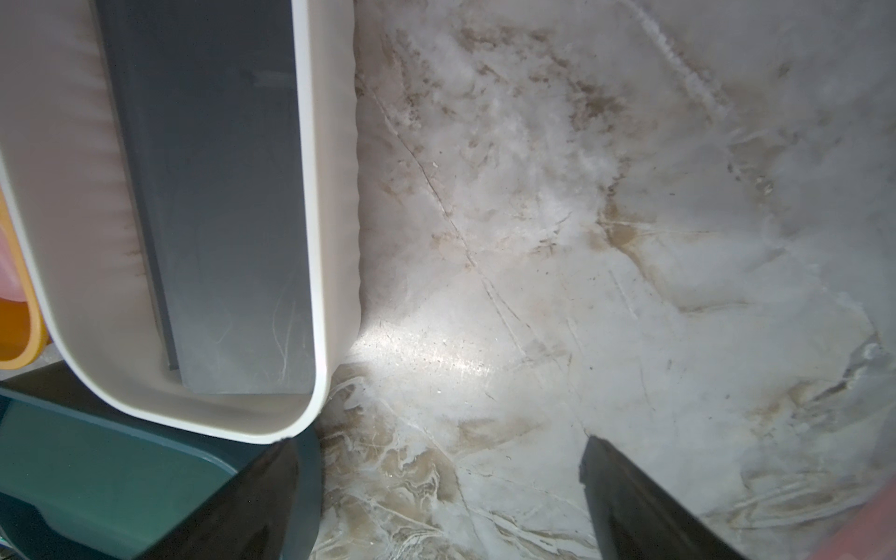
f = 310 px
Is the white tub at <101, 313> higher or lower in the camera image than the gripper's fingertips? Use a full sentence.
In the camera image, the white tub at <101, 313> appears higher than the gripper's fingertips.
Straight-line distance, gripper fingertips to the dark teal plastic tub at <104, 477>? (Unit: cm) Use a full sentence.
The Euclidean distance from the gripper fingertips to the dark teal plastic tub at <104, 477> is 24.8 centimeters.
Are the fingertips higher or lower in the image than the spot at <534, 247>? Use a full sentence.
In the image, the fingertips appear lower than the spot at <534, 247>.
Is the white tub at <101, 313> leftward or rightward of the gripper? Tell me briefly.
The white tub at <101, 313> lies to the gripper's left.
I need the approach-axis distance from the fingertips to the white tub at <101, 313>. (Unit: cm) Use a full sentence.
The remaining forward travel before the fingers are even with the white tub at <101, 313> is 9.1 centimeters.
